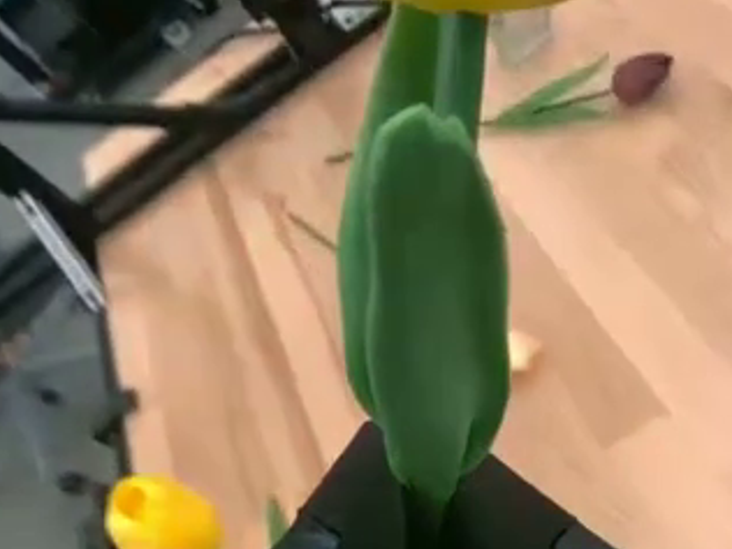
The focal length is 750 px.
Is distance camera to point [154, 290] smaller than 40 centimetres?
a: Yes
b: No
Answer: b
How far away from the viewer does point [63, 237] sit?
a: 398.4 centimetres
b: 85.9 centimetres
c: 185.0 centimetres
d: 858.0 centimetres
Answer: b
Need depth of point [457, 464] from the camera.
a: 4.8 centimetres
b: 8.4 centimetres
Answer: b
